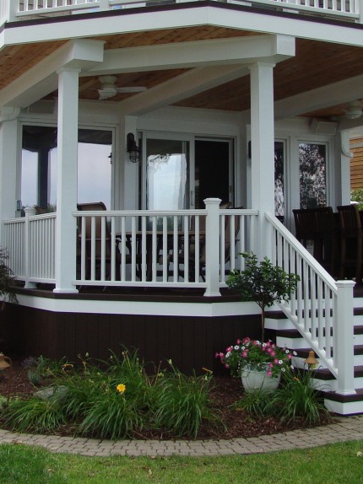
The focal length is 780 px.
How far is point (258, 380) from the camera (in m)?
7.152
